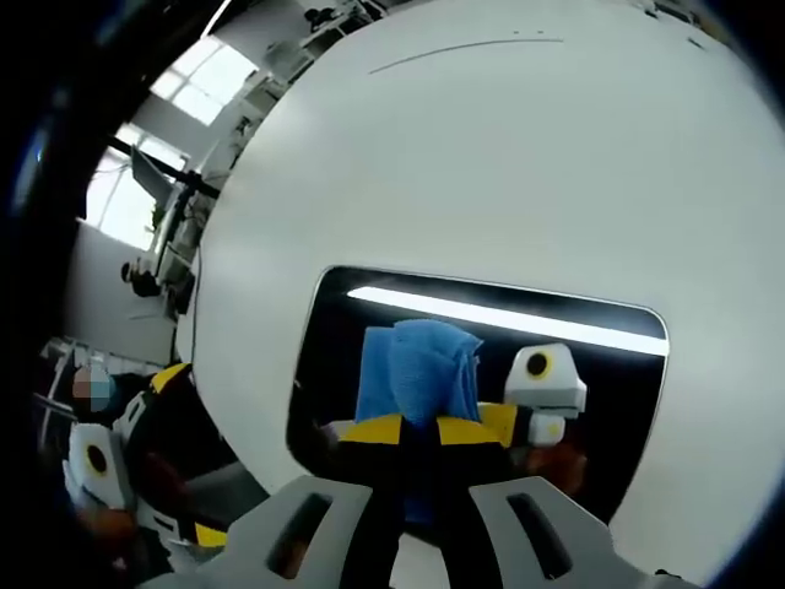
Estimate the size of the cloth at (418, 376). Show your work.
Actual size ≈ 4.8 cm
Edge pixels: (417, 426), (420, 320)
Apparent size = √((420 − 417)² + (426 − 320)²) = 106 px
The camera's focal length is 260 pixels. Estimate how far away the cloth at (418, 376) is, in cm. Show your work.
Depth = focal length × actual size ÷ apparent size = 260 × 4.8 ÷ 106 = 11.8 cm
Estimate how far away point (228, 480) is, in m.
0.19
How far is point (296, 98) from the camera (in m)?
0.45
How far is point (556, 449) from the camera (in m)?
0.09
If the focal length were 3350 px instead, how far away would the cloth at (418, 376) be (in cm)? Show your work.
Depth = focal length × actual size ÷ apparent size = 3350 × 4.8 ÷ 106 = 151.7 cm
